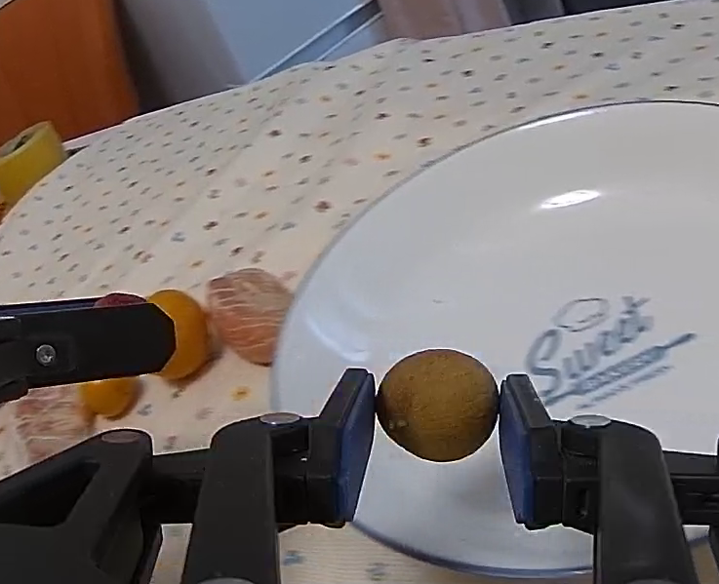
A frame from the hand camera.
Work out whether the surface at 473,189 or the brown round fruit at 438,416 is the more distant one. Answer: Farther: the surface at 473,189
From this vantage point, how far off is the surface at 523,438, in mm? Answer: Approximately 106 mm.
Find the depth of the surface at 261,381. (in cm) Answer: Somewhere near 30.3 cm.
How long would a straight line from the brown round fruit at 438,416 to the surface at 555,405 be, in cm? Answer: Roughly 10.6 cm in a straight line.
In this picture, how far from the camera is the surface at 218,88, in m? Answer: Roughly 1.147 m.
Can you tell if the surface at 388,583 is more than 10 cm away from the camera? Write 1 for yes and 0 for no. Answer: 1
